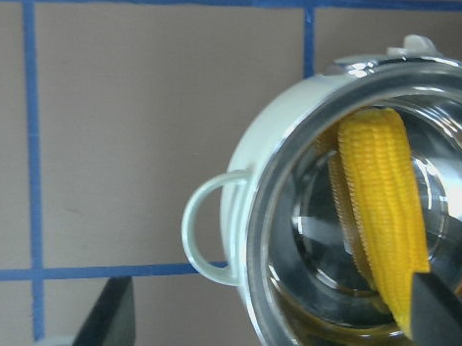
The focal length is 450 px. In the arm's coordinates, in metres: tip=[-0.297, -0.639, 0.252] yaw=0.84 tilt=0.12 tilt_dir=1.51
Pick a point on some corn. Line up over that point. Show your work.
Corn: at (373, 144)
Where the gripper would land: (234, 208)
Error right in the image ≈ 0.100 m
Error up in the image ≈ 0.036 m
Image right, in the arm's axes = (cos(yaw), sin(yaw)) = (cos(0.84), sin(0.84)) = (0.667, 0.745)
Image up, in the arm's axes = (-sin(yaw), cos(yaw)) = (-0.745, 0.667)
Move = error right × image right + error up × image up = 0.100 × (0.667, 0.745) + 0.036 × (-0.745, 0.667) = (0.040, 0.099) m
New position = tip + move = (-0.297, -0.639) + (0.040, 0.099) = (-0.257, -0.540) m
Length of the move = √(0.040² + 0.099²) = 0.107 m
Already lined up (within 0.02 m)? 0.107 ≥ 0.02, so no
